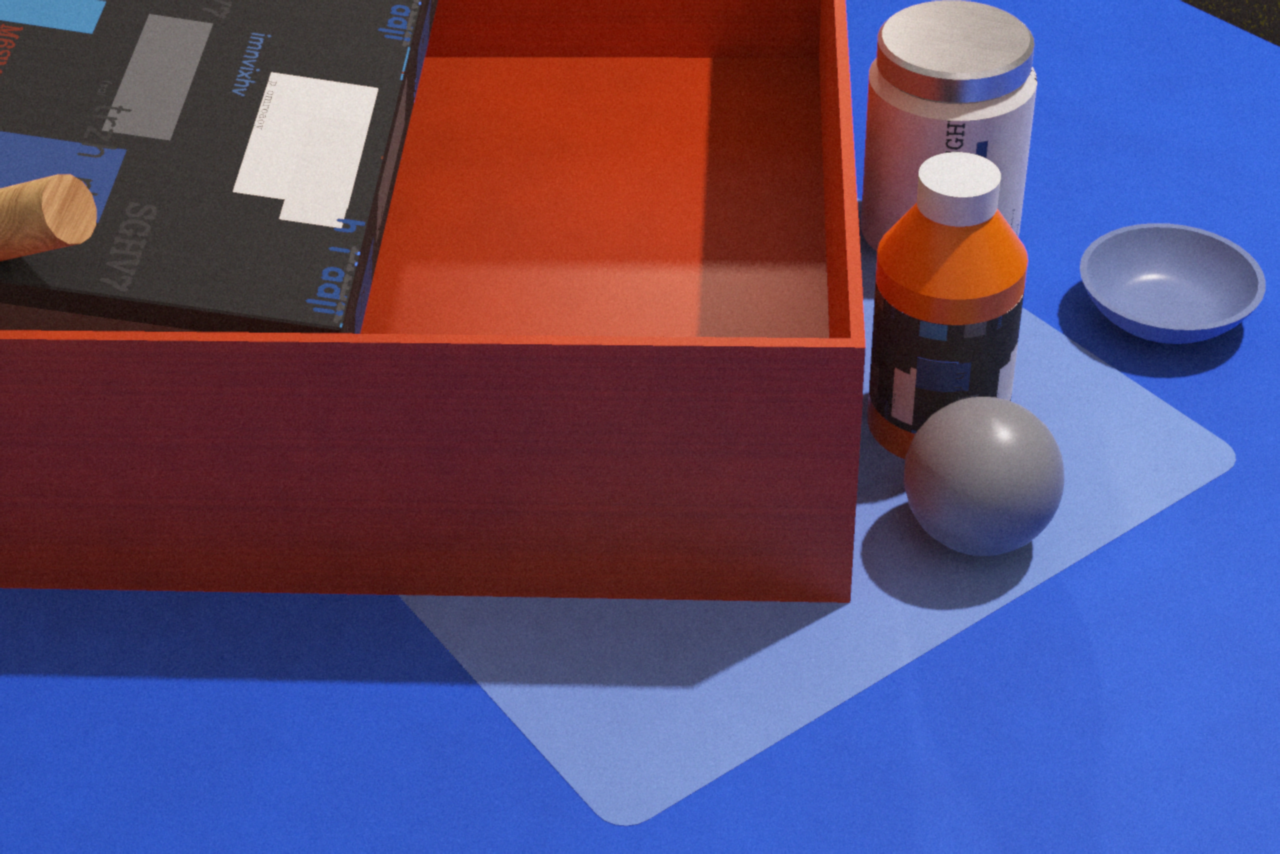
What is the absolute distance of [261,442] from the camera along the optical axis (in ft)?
2.256

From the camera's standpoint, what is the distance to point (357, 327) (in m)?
0.773

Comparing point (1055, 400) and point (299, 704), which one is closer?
point (299, 704)

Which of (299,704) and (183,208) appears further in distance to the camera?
(183,208)

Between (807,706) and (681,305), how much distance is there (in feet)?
0.773

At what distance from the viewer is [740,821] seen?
0.649 meters

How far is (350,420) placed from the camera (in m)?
0.679

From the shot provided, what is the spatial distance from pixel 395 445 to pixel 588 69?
39.1 cm

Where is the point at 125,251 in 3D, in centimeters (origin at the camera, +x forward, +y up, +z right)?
(72.4, 6.5, -19.0)

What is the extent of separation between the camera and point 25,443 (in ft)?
2.277

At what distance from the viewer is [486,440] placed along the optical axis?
2.237 feet

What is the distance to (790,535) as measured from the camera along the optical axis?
27.70 inches

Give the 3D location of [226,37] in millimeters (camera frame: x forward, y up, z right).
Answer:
(820, 163, -173)

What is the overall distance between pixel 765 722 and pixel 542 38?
1.541 ft

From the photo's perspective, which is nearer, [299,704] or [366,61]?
[299,704]

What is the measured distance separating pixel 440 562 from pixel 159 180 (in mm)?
186

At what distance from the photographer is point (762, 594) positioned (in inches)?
28.49
